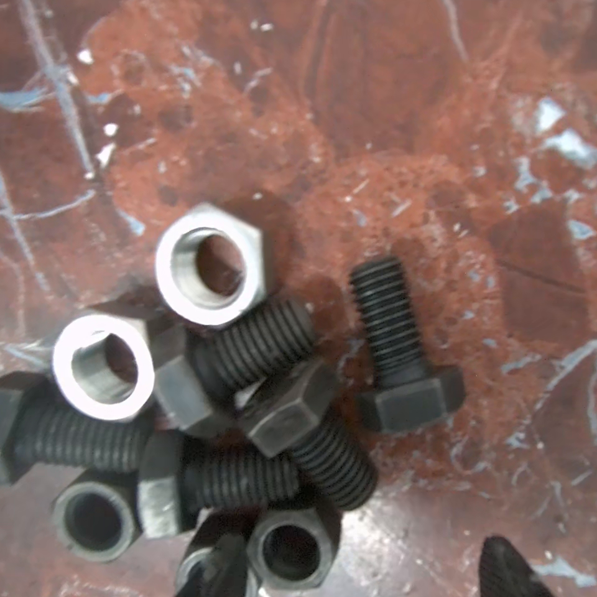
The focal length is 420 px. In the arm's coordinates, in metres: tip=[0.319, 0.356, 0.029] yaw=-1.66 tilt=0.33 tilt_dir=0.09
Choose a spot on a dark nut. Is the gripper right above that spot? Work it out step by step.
Dark nut: pixel (293, 546)
Where the gripper would land: (357, 506)
Gap right in the image ≈ -0.015 m
Gap up in the image ≈ -0.007 m
Image right, in the arm's axes = (cos(yaw), sin(yaw)) = (cos(-1.66), sin(-1.66)) = (-0.089, -0.996)
Image up, in the arm's axes = (-sin(yaw), cos(yaw)) = (0.996, -0.089)
Move = gap right × image right + gap up × image up = -0.015 × (-0.089, -0.996) + (-0.007) × (0.996, -0.089) = (-0.006, 0.016) m
Goal = tip + move = (0.319, 0.356) + (-0.006, 0.016) = (0.313, 0.372) m
Length of the move = √((-0.006)² + 0.016²) = 0.017 m
Lined up (within 0.02 m)? 0.017 < 0.02, so yes
